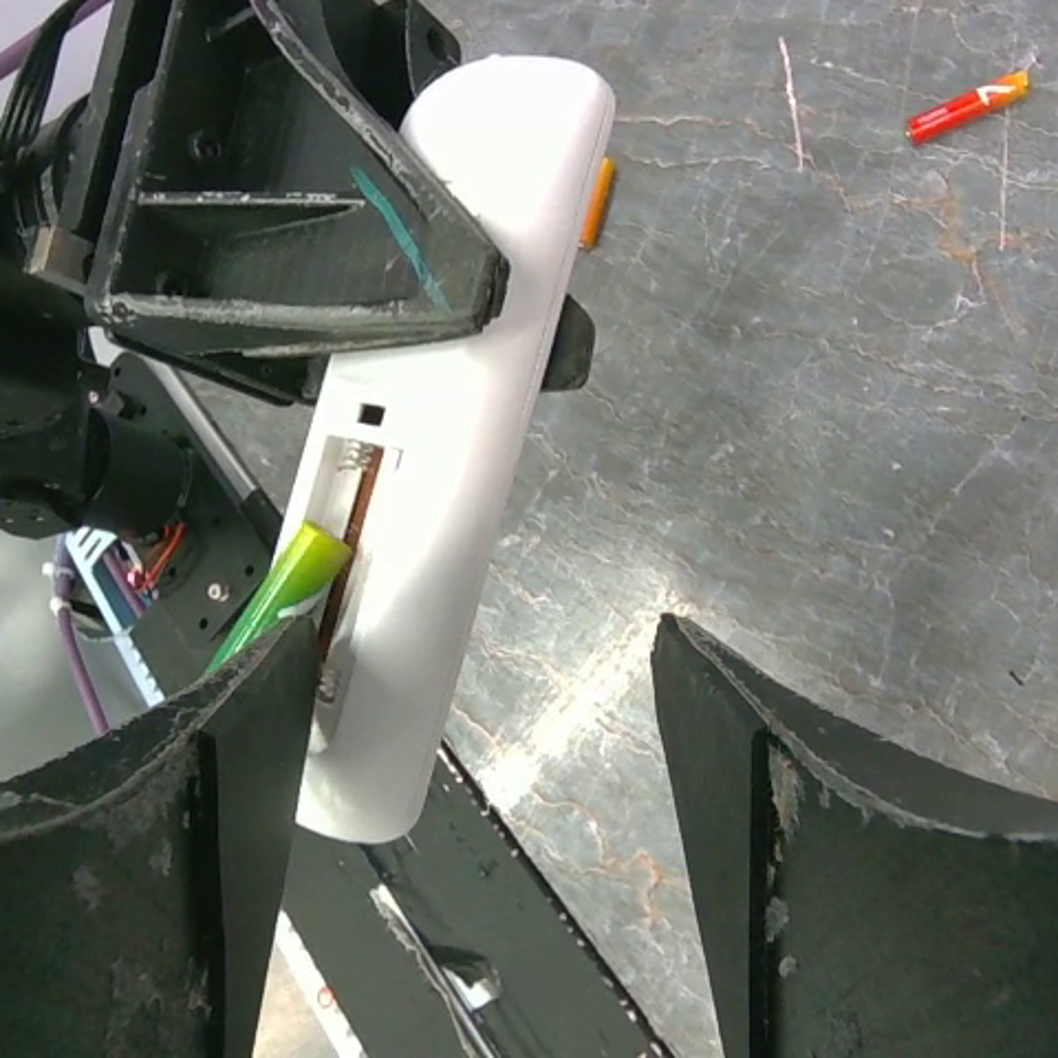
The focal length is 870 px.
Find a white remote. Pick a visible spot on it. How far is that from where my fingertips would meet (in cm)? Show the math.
Where the fingertips would meet: at (481, 636), depth: about 14.9 cm
White remote: at (457, 397), depth: about 14.5 cm
Ahead = object depth - fingertip depth = 14.5 - 14.9 = -0.4 cm
Right of the fingertips: about -0.4 cm
Down from the fingertips: about -4.0 cm
Straight-line distance = sqrt(ahead^2 + right^2 + down^2) = sqrt((-0.4)^2 + (-0.4)^2 + (-4.0)^2) = 4.0 cm
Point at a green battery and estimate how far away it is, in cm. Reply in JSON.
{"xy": [294, 587], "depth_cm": 14.7}
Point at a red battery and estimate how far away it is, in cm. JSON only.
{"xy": [962, 106], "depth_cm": 33.7}
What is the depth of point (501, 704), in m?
0.386
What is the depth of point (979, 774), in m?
0.299
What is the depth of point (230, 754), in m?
0.098
